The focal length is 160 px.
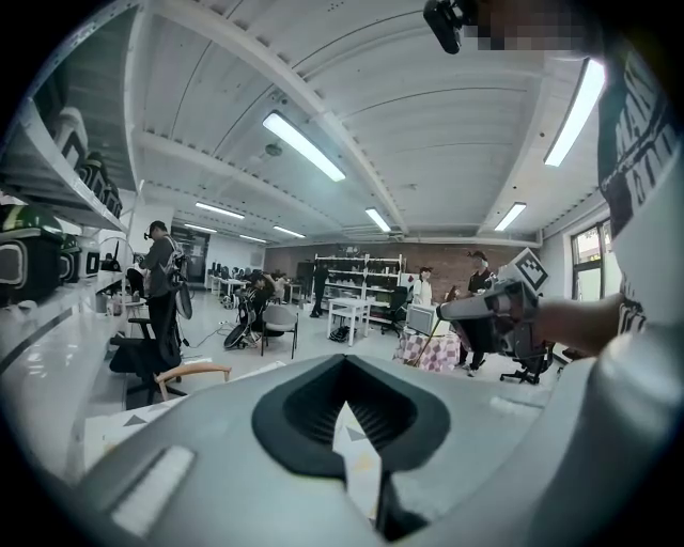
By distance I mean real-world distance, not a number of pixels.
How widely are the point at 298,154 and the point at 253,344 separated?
2885 mm

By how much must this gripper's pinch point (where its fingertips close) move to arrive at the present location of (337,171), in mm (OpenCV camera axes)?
(-89, -1333, 1678)

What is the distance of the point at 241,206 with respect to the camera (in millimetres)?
3756

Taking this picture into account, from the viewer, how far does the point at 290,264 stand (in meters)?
5.05

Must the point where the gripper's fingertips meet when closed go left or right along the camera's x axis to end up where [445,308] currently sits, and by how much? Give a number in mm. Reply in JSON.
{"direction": "right", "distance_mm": 142}

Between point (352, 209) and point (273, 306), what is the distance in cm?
287.5

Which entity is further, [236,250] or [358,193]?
[236,250]

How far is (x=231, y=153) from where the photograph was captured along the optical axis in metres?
1.79

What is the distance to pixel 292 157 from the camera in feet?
6.58

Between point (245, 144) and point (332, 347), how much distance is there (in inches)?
133.74

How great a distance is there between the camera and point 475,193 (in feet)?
7.13

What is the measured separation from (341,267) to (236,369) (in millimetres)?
3770

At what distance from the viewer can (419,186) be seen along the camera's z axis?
7.845 ft

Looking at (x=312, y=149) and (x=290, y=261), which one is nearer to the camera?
(x=312, y=149)

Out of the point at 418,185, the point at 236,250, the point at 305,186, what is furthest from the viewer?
the point at 236,250

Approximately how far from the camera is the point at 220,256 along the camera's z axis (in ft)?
14.57

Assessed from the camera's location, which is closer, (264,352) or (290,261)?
(264,352)

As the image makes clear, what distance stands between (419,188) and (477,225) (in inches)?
84.53

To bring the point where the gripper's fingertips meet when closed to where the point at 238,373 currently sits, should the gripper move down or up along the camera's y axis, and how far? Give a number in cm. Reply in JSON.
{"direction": "down", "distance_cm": 106.4}

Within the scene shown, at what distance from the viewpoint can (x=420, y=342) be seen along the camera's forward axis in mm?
1386

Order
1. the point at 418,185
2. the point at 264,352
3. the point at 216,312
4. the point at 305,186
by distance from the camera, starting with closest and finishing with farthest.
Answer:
the point at 264,352 → the point at 418,185 → the point at 305,186 → the point at 216,312

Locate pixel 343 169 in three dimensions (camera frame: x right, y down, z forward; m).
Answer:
(-0.003, -1.639, 2.234)

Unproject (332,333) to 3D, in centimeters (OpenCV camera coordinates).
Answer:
(-21.3, 115.6, 305.8)

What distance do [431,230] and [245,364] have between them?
5000 mm

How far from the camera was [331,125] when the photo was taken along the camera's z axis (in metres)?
1.25

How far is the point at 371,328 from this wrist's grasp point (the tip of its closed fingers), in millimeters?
4038

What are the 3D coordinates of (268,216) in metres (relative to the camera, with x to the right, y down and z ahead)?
(-2.263, -1.780, 4.464)
